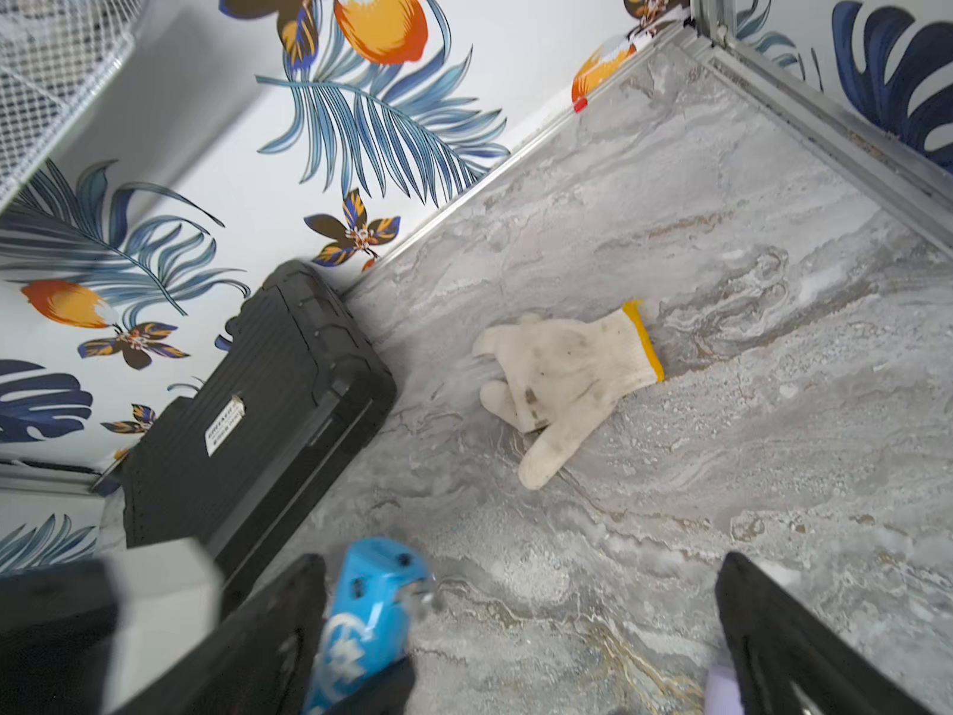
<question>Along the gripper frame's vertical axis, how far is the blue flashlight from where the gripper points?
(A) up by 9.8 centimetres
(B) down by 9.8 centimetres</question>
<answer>B</answer>
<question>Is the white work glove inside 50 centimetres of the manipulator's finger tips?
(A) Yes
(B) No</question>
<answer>A</answer>
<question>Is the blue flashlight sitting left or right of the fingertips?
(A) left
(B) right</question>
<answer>A</answer>
